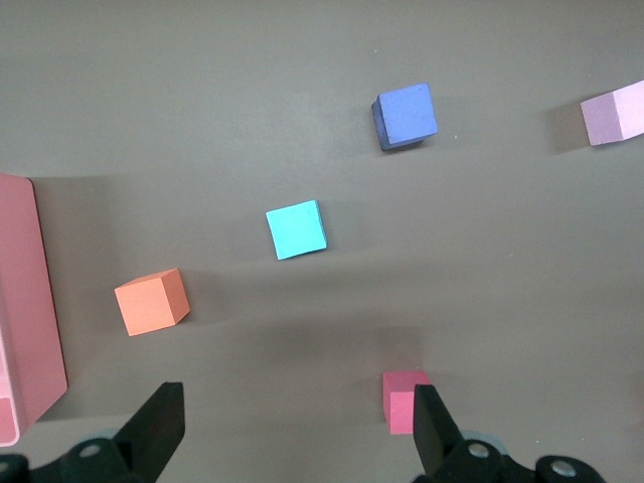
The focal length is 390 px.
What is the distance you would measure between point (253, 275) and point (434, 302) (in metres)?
0.25

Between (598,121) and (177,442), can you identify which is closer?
(177,442)

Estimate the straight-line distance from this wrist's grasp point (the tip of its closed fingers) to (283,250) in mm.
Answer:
313

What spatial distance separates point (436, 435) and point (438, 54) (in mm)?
503

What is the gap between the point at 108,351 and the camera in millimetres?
547

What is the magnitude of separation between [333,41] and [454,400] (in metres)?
0.52

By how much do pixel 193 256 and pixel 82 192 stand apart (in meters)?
0.17

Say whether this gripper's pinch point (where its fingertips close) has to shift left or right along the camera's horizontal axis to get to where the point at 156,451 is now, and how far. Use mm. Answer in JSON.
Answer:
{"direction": "left", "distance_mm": 45}

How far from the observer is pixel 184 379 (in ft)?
1.82

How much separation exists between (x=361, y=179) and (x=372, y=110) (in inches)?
3.57

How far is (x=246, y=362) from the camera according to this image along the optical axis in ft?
1.81

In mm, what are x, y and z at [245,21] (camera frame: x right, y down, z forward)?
(-102, -285, 493)

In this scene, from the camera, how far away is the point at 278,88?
19.83 inches

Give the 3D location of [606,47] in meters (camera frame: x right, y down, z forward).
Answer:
(0.365, -0.257, 0.502)

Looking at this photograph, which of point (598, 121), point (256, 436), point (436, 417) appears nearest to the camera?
point (436, 417)

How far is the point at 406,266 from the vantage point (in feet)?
1.76

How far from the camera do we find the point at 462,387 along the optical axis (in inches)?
22.16

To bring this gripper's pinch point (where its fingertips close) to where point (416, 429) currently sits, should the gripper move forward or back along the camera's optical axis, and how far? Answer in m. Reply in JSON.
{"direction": "back", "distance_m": 0.021}

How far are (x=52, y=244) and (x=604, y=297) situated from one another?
0.77m

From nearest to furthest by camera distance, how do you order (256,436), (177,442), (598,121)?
1. (177,442)
2. (598,121)
3. (256,436)

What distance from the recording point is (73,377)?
1.807 feet

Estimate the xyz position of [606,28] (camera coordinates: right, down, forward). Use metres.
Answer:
(0.362, -0.280, 0.500)

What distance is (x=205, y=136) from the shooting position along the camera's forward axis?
0.51 m

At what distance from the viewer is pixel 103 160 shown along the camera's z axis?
0.51 meters

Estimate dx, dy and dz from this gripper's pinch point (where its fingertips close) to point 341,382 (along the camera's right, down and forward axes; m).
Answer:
(0.034, 0.134, 0.395)

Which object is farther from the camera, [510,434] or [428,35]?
[510,434]

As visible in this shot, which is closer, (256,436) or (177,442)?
(177,442)
